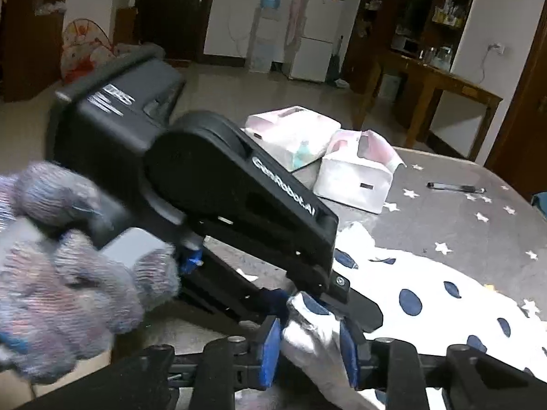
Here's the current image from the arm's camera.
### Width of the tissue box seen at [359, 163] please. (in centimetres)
The tissue box seen at [359, 163]: about 8.3 cm.

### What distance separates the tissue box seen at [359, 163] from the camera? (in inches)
Approximately 15.1 in.

